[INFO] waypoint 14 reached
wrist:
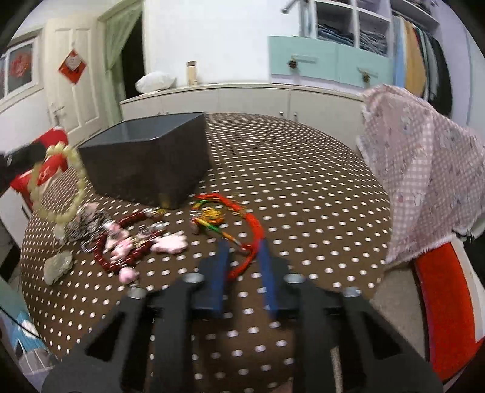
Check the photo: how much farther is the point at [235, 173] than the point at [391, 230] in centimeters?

8.3

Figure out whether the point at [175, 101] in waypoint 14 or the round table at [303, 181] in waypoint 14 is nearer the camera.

round table at [303, 181] in waypoint 14

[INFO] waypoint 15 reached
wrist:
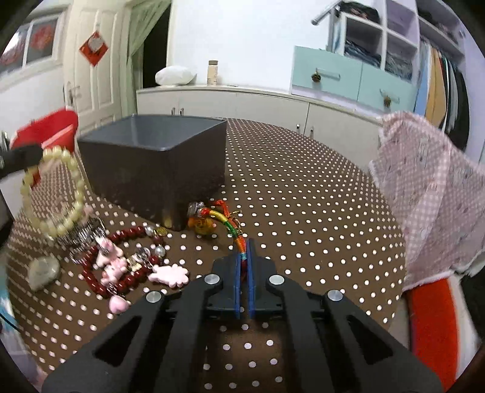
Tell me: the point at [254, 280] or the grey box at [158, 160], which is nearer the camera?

point at [254, 280]

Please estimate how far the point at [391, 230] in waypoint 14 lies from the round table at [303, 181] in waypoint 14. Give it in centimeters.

10.9

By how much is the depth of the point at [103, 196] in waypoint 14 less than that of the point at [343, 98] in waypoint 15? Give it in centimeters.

60.0

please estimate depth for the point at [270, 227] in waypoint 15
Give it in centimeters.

15.5

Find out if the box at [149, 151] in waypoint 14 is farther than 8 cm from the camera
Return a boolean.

true

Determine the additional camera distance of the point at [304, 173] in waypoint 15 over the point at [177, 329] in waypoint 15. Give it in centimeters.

19.0

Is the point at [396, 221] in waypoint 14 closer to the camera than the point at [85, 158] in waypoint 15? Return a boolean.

false

